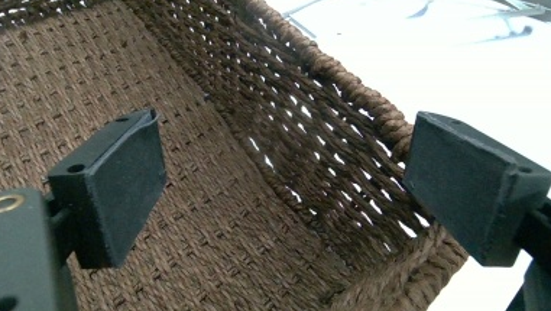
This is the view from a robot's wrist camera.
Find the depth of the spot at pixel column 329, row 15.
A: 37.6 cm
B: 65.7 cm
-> A
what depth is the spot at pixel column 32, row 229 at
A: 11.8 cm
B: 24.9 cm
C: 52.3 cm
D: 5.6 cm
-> D
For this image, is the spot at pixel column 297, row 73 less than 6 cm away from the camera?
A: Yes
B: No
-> B
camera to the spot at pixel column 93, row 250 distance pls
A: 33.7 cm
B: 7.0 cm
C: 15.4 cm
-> B
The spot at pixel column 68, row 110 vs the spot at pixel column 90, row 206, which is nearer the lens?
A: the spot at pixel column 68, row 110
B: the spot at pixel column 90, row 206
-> B
